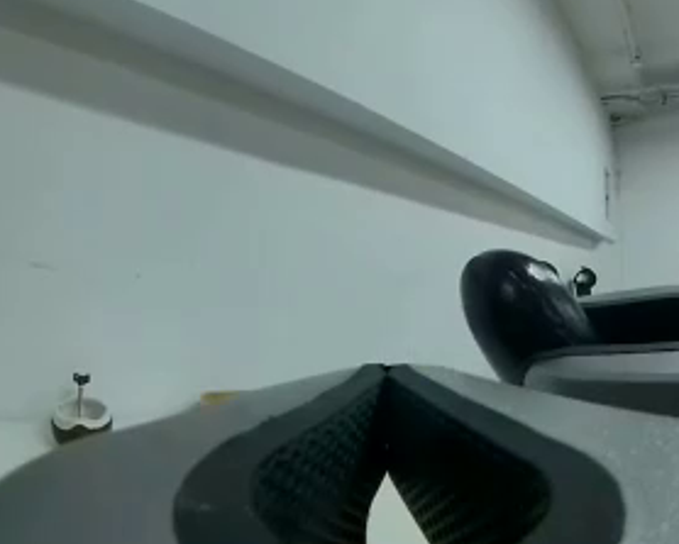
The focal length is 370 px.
the spot at pixel (668, 147) further than 20 feet from cam
(yes/no) -> no
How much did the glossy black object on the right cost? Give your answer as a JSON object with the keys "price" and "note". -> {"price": null, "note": "The photo doesn't show what it cost, so I can't tell."}
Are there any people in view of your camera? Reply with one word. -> No
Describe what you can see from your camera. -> My gripper's grey and black fingers, with textured inner surfaces, fill the bottom of the view in front of a plain white wall with a long ledge running across it. At the lower left is a small white and black round object with a dark piece sticking up from it. On the right is a glossy black rounded object beside a grey and black structure.
Quick one: depth of the point at (519, 298)? -> about 0.4 feet
